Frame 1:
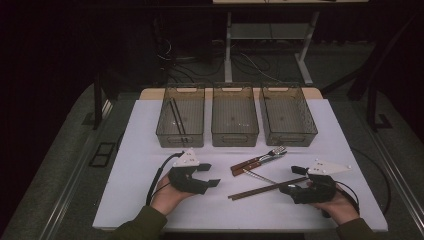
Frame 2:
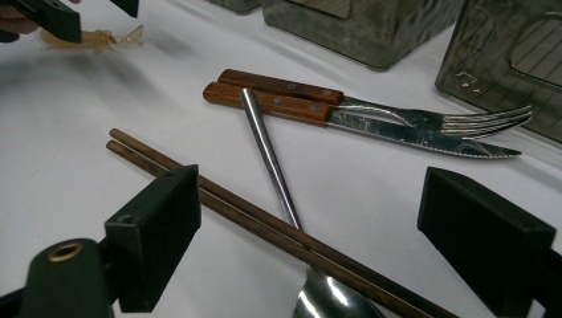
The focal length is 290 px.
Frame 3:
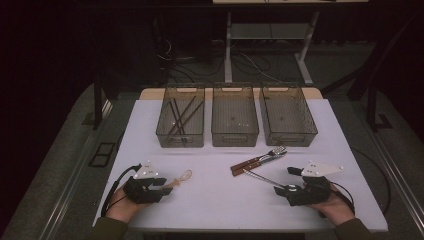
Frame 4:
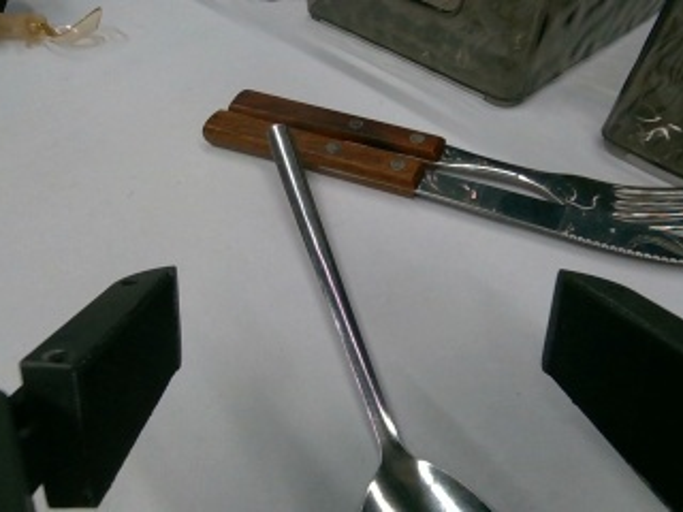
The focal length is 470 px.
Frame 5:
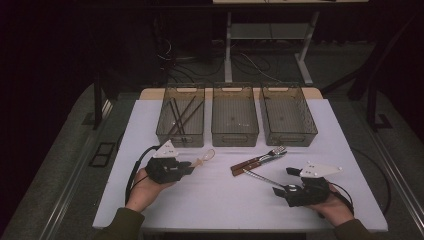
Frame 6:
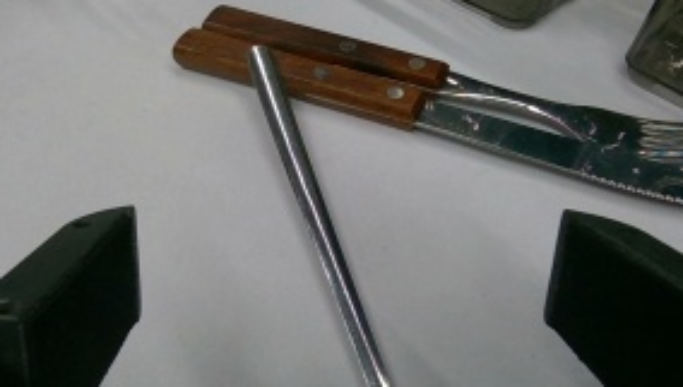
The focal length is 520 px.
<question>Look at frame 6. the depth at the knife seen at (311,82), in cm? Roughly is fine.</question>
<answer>18</answer>
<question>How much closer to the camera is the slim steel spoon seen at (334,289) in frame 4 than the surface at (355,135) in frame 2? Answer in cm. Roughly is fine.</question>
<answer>3</answer>
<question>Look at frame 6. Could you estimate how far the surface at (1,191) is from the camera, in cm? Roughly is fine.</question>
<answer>16</answer>
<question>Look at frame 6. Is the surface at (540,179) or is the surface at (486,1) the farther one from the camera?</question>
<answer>surface at (486,1)</answer>
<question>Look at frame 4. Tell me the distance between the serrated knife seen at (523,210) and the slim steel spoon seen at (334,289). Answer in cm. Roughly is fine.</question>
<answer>7</answer>
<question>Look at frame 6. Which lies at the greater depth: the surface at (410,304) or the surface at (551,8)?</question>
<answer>surface at (551,8)</answer>
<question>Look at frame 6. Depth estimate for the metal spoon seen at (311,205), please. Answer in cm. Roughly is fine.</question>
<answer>16</answer>
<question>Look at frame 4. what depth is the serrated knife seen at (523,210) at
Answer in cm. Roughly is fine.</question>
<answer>17</answer>
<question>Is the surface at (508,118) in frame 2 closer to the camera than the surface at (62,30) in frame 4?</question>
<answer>yes</answer>
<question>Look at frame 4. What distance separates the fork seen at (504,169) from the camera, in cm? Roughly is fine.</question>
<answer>18</answer>
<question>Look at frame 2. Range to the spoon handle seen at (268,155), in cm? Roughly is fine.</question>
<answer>18</answer>
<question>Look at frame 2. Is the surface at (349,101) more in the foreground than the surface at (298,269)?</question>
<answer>no</answer>
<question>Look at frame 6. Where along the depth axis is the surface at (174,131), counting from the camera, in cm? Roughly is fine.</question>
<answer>18</answer>
